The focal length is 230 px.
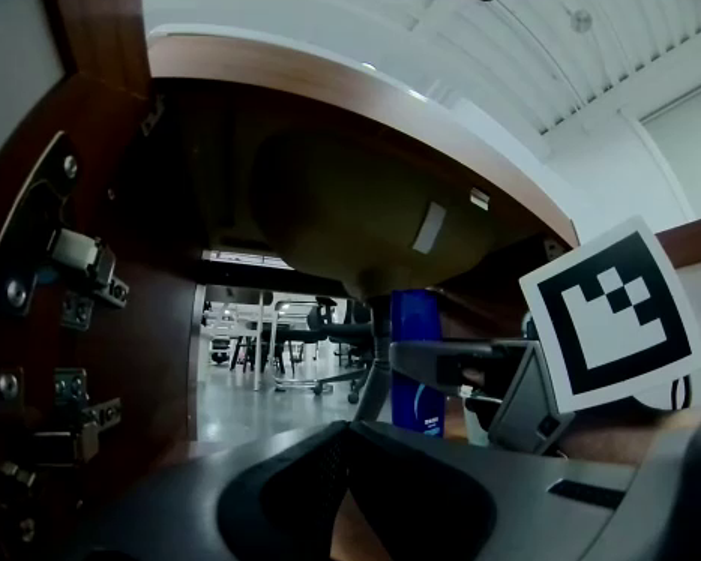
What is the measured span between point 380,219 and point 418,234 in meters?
0.050

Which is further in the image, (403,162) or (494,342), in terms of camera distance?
(403,162)

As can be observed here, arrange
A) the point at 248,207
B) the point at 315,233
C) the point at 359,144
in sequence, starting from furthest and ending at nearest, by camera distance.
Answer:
the point at 248,207, the point at 315,233, the point at 359,144

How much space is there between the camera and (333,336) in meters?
1.266

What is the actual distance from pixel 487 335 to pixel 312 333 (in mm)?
1303

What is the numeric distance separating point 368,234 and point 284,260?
0.138 m

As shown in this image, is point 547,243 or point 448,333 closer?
point 547,243

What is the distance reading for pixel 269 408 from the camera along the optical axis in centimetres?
92.3

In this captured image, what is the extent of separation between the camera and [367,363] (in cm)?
135.2

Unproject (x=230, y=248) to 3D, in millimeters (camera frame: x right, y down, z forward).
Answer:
(-243, -70, 431)

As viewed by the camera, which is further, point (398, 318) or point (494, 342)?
point (398, 318)

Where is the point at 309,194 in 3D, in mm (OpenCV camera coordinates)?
(-40, -88, 224)

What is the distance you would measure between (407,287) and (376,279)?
0.048 m

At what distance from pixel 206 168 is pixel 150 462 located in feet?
1.091

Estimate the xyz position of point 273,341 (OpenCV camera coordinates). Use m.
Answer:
(-0.526, 0.410, 1.463)

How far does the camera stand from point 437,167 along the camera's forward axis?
0.168 m

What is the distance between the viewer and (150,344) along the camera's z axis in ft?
0.586

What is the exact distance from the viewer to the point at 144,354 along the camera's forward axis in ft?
0.535

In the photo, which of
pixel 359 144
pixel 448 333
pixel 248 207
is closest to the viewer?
pixel 359 144

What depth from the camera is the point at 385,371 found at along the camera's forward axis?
0.925ft

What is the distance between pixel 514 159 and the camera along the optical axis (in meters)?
2.249

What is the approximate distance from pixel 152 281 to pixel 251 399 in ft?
3.781

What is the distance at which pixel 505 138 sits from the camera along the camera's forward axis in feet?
6.506
